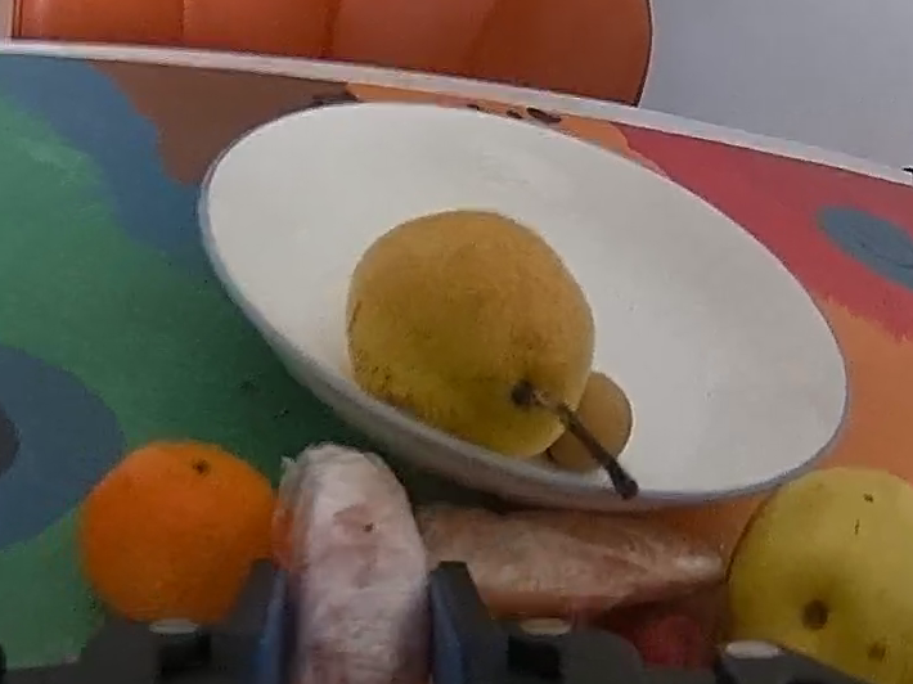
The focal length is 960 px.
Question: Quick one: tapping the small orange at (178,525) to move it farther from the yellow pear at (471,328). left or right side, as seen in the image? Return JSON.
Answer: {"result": "right"}

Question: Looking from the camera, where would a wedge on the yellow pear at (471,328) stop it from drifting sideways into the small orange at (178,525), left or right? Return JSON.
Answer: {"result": "left"}

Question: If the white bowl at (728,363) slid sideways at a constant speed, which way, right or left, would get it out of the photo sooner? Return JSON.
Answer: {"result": "right"}

